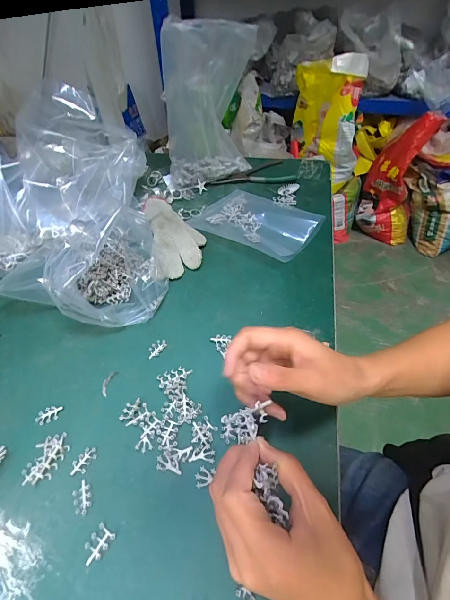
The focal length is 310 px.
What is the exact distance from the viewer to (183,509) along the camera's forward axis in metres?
0.280

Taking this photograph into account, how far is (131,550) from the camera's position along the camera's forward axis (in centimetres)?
26.4

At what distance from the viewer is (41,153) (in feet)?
1.660

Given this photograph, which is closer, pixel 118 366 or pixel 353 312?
pixel 118 366

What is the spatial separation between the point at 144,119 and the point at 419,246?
5.596 ft

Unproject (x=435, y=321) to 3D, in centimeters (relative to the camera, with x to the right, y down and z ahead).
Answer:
(90.0, 9.0, 131.5)

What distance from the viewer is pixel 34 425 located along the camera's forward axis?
33.2cm

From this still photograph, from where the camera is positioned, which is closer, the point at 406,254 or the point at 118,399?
the point at 118,399

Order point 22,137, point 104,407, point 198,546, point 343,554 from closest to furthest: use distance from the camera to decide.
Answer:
point 343,554 → point 198,546 → point 104,407 → point 22,137

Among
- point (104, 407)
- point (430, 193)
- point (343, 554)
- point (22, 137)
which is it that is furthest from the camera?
point (430, 193)

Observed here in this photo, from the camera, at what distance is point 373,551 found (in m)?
0.346

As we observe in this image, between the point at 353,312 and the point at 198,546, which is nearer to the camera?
the point at 198,546

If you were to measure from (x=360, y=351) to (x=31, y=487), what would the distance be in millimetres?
1136

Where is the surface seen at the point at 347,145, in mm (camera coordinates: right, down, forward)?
(549, -690, 1376)

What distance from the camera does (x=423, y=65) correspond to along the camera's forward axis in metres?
1.310

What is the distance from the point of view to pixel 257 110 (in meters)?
1.351

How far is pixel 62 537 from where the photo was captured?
0.272 meters

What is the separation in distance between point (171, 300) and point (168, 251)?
8.7cm

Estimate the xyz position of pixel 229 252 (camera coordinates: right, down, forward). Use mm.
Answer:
(7, -77, 497)

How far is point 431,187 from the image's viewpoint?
1.474 metres

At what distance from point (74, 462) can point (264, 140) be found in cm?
163.6

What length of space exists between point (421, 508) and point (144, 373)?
1.089ft

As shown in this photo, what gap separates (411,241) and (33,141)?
1700mm
